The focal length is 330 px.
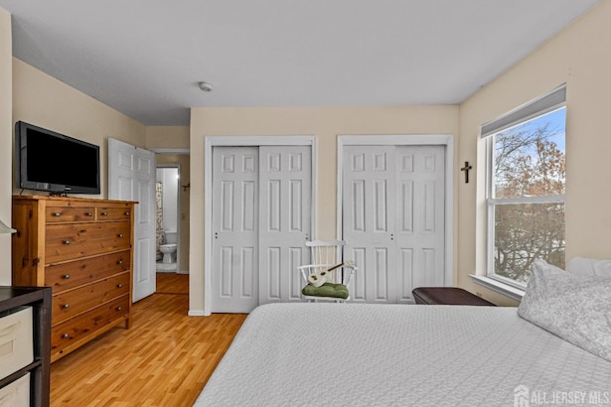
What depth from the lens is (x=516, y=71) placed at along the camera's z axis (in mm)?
2677

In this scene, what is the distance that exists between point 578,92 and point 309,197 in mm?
2479

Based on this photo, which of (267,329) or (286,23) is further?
(286,23)

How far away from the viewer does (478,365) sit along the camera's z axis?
1.18 metres

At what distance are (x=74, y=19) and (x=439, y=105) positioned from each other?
3410mm

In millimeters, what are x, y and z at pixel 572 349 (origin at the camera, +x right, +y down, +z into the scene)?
(1065, 585, 1313)

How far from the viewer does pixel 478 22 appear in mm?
2057

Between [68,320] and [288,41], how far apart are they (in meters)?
2.68

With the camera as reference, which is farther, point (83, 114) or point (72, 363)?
point (83, 114)

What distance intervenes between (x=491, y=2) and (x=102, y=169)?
393cm

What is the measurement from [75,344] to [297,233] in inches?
89.3

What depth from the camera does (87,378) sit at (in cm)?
233

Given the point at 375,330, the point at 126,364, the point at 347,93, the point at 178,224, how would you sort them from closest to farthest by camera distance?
the point at 375,330, the point at 126,364, the point at 347,93, the point at 178,224

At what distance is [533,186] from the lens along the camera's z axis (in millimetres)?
2622

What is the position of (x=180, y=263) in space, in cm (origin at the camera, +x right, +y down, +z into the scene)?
(-236, 113, 611)

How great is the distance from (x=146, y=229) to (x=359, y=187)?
2.97 meters

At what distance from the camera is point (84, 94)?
133 inches

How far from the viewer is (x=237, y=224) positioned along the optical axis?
386 cm

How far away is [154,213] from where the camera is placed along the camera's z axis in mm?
4699

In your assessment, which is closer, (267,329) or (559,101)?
(267,329)

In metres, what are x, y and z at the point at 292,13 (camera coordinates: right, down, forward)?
(-0.08, -1.15, 1.97)

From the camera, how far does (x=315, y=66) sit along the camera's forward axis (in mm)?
2701

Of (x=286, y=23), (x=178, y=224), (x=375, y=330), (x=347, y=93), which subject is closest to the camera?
(x=375, y=330)
